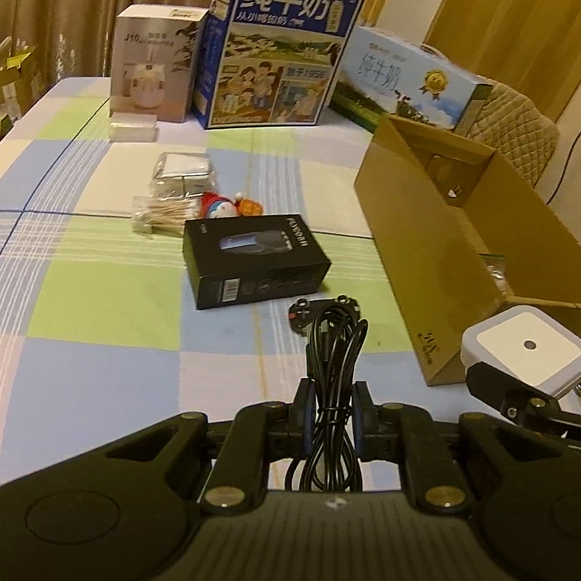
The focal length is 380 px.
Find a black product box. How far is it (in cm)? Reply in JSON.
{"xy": [255, 261], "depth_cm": 32.5}
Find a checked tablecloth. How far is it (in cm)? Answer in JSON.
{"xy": [94, 291], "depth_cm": 29.5}
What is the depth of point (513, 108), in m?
0.784
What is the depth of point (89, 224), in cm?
34.1
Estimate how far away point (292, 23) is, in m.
0.453
